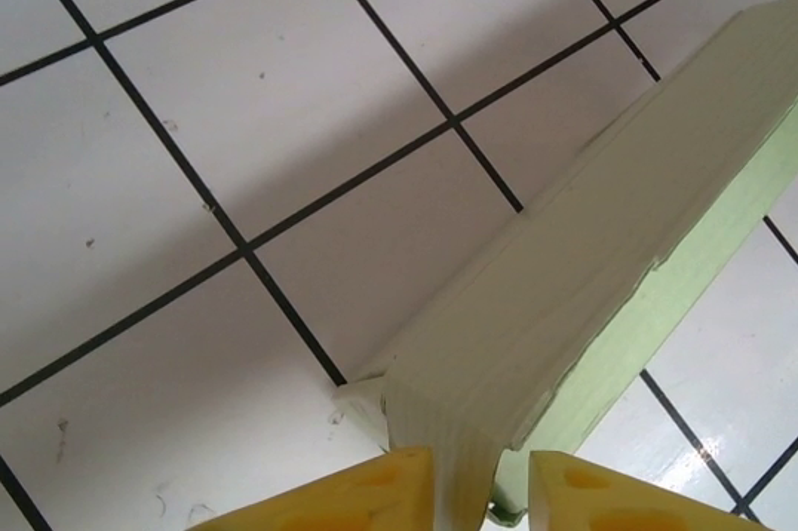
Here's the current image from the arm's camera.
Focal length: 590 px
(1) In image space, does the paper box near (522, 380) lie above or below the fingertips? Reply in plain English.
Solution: The paper box near (522, 380) appears above the fingertips in the frame.
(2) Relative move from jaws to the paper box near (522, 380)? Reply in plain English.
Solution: In the end effector's own frame, reaching the paper box near (522, 380) takes a move of 0.7 cm to the right, 1.4 cm up and 0.8 cm forward.
